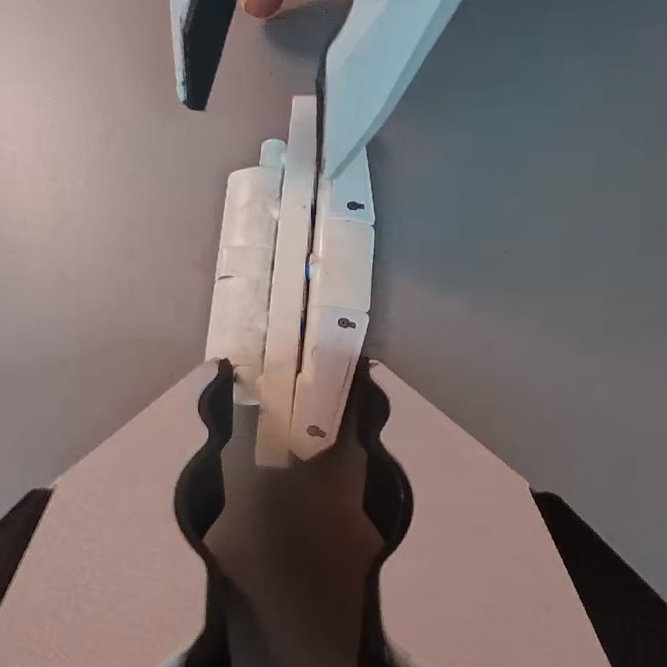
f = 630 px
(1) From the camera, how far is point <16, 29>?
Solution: roughly 21.3 centimeters
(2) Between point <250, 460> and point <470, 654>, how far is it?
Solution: roughly 9.1 centimeters
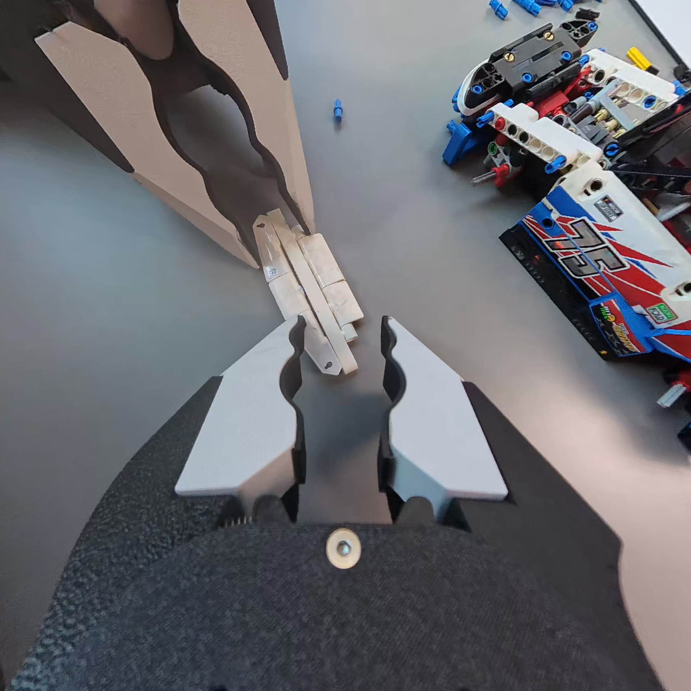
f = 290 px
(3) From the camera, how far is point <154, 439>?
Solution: roughly 7.4 centimeters
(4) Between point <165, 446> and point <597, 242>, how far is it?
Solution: roughly 20.6 centimeters
